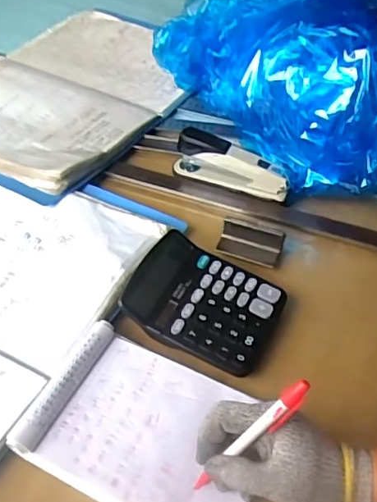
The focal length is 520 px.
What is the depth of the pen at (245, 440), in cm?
37.4
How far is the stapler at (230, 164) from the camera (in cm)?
62.7
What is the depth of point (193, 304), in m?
0.505
